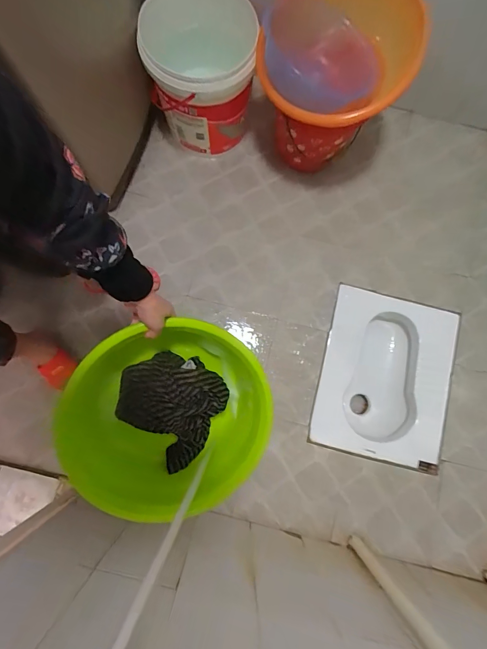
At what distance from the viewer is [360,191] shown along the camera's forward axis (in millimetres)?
1185

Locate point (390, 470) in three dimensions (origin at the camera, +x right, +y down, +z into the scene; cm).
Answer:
(45.8, 45.2, 106.2)

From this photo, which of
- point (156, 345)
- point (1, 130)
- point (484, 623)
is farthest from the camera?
point (484, 623)

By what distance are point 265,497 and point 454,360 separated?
0.776m

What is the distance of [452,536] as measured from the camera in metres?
1.031

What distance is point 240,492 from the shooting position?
1.047 metres

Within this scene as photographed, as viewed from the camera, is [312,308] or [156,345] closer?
[156,345]

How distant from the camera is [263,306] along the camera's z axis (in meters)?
1.123

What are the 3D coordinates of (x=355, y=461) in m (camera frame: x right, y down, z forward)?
(0.350, 0.424, 1.063)

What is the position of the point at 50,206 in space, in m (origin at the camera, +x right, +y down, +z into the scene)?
(-0.229, -0.141, 0.408)

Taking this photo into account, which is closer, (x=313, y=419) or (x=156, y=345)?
(x=156, y=345)

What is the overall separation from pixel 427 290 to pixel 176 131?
100.7 centimetres

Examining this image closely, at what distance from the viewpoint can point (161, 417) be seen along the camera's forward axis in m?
0.641

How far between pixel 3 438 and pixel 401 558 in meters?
1.237

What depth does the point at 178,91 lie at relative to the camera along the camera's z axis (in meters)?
0.907

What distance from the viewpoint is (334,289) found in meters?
1.128

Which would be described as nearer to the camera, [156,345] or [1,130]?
[1,130]

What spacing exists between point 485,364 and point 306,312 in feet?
2.078

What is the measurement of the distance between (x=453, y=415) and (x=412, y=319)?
34.1cm

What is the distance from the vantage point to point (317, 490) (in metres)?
1.049

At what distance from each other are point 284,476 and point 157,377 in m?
0.603

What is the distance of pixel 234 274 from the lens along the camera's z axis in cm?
115.8

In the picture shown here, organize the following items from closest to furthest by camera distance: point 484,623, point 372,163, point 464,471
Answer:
1. point 484,623
2. point 464,471
3. point 372,163
